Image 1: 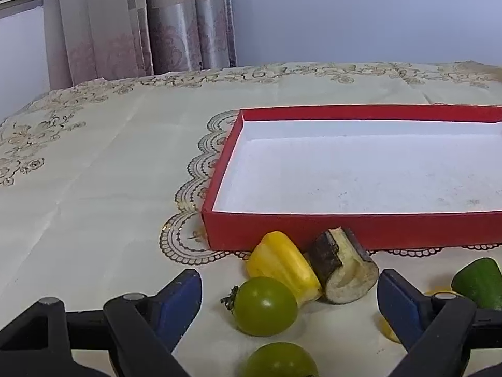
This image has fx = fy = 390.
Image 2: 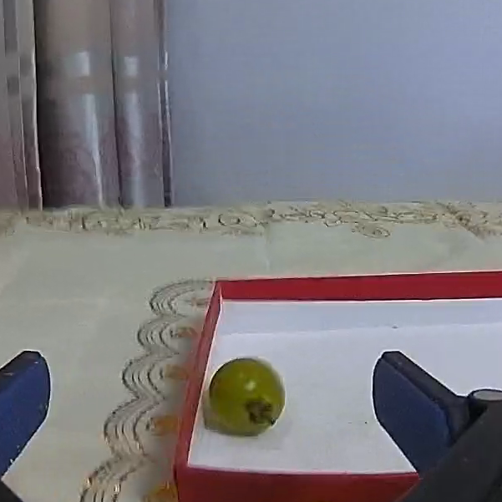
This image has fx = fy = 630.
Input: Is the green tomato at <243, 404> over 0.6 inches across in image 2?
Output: Yep
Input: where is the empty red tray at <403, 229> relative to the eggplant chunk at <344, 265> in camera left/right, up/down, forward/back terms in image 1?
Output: Right: 1.7 inches / up: 0.6 inches / forward: 1.4 inches
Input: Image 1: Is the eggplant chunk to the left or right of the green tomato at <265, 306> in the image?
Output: Right
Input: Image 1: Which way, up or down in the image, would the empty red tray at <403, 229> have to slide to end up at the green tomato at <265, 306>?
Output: Down
